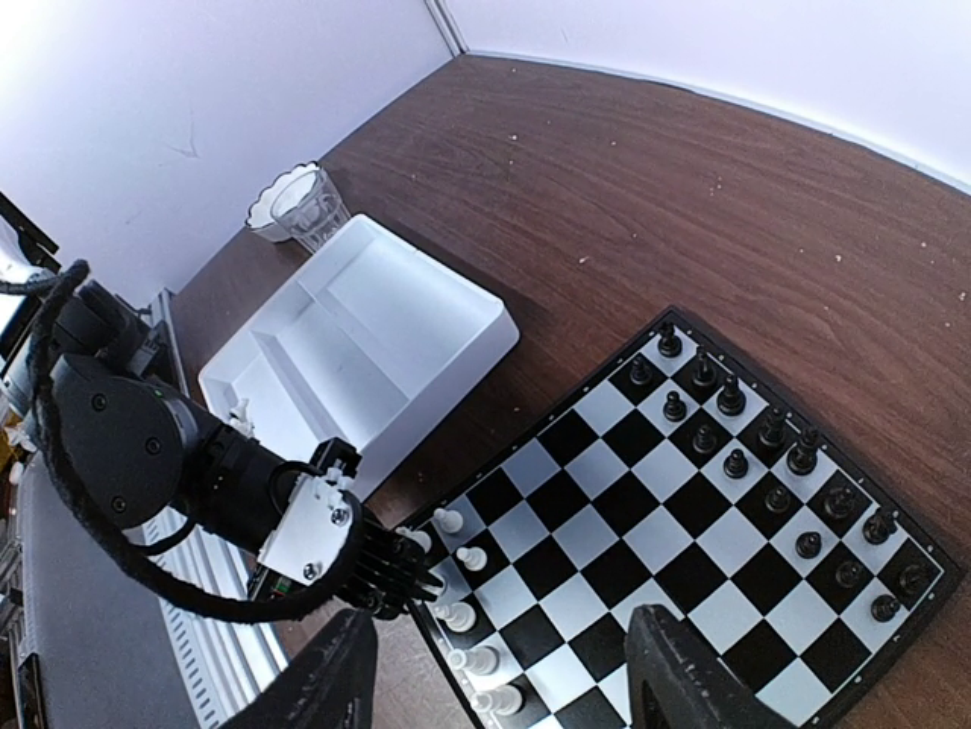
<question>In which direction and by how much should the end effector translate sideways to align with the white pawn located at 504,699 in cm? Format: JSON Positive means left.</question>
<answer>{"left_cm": -0.5}</answer>
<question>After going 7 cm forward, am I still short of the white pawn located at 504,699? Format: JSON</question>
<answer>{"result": true}</answer>
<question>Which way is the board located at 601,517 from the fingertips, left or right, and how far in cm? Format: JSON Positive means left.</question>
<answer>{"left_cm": -6.5}</answer>
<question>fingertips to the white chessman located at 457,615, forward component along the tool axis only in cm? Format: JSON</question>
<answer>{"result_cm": 14.5}</answer>
